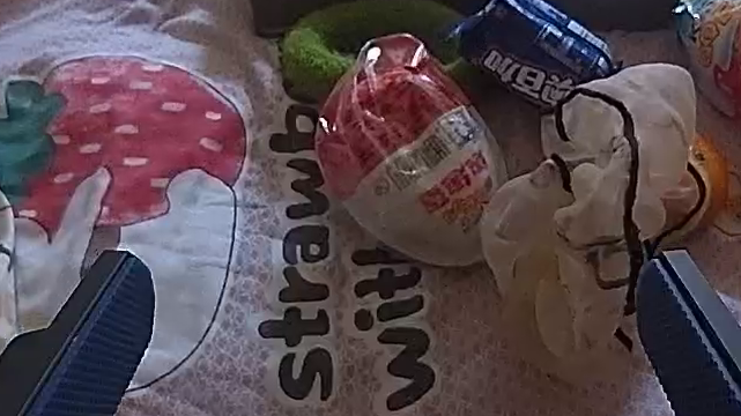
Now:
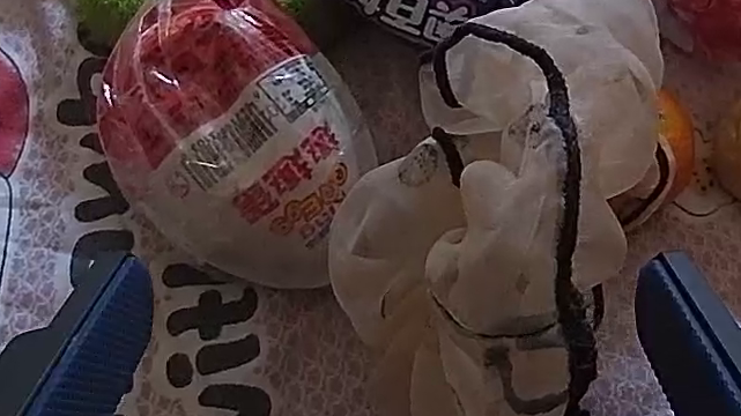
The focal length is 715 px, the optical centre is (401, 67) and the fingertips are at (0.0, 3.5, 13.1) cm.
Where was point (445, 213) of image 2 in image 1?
[560, 200]
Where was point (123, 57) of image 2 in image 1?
[343, 102]
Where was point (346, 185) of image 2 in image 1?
[491, 191]
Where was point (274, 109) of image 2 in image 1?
[449, 139]
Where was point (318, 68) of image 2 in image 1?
[472, 115]
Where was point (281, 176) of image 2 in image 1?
[452, 182]
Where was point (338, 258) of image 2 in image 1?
[487, 236]
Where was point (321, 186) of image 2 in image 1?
[476, 191]
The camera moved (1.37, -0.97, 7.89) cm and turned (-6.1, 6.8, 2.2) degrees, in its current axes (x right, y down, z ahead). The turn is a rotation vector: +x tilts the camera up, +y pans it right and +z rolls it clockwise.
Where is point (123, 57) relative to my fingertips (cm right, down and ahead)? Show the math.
Match in image 1: (343, 102)
Lens distortion: too large to triangulate
Depth by eye ≈ 14.5 cm
Right of the camera ≈ -6.0 cm
Down from the camera ≈ -0.2 cm
From the fingertips = (right, down, depth) − fingertips = (-6.0, -0.2, 14.5) − (0.0, 3.5, 13.1) = (-6.0, -3.7, 1.4) cm
Between the fingers? no
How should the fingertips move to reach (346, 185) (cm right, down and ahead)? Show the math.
Match in image 1: (491, 191)
Lens distortion: small
With the camera's turn undone = (491, 191) rotated by (6.1, -6.8, -2.2) degrees = (408, 111)
Disparity in y = 111 − 185 = -74 px
Pixels from centre = 111 − 67 = 44 px
Depth = (focal length × move down − pixels from centre × move ahead) ÷ disparity = (715 × (-0.97) − 44 × 7.89) ÷ (-74) = (-693.55 − 347.16) ÷ (-74) = -1040.71 ÷ (-74) = 14.1 cm
Right of the camera = (x − centre x) × depth ÷ focal length = (346 − 401) × 14.1 ÷ 715 = -1.1 cm
Down from the camera = (y − centre y) × depth ÷ focal length = (185 − 67) × 14.1 ÷ 715 = 2.3 cm
From the fingertips = (right, down, depth) − fingertips = (-1.1, 2.3, 14.1) − (0.0, 3.5, 13.1) = (-1.1, -1.2, 1.0) cm
Between the fingers? maybe
